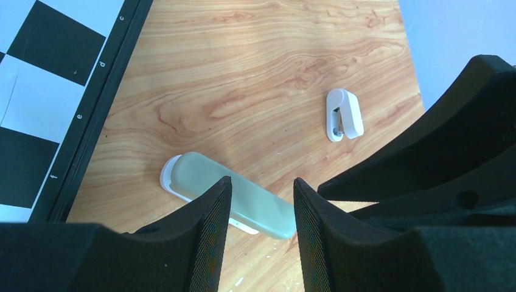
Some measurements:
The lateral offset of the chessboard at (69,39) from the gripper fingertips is 11 cm left.
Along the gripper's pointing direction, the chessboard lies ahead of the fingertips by 6 cm.
